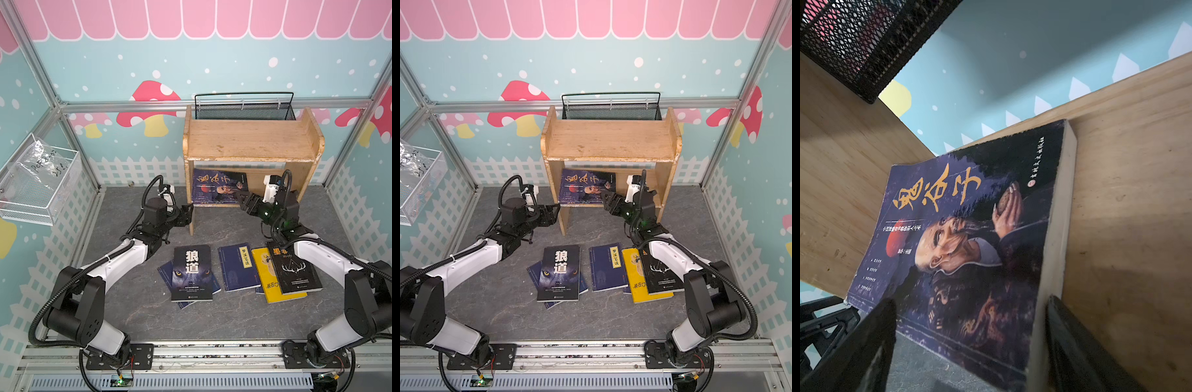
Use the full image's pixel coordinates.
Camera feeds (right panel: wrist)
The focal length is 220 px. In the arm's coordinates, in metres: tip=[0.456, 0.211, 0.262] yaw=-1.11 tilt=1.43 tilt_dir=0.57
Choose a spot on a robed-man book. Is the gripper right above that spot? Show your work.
Robed-man book: at (967, 244)
Where the gripper would land: (984, 324)
Offset right in the picture ≈ -0.006 m
Offset up in the picture ≈ 0.043 m
Picture right, in the arm's axes = (cos(yaw), sin(yaw)) = (cos(-1.11), sin(-1.11)) = (0.445, -0.896)
Picture up, in the arm's axes = (-sin(yaw), cos(yaw)) = (0.896, 0.445)
Move = offset right * picture right + offset up * picture up = -0.006 * (0.445, -0.896) + 0.043 * (0.896, 0.445) = (0.036, 0.025) m
New position = tip + move = (0.456, 0.211) + (0.036, 0.025) = (0.492, 0.236) m
Distance to move = sqrt(0.036^2 + 0.025^2) = 0.044 m
Lined up (within 0.02 m)? 0.044 >= 0.02, so no
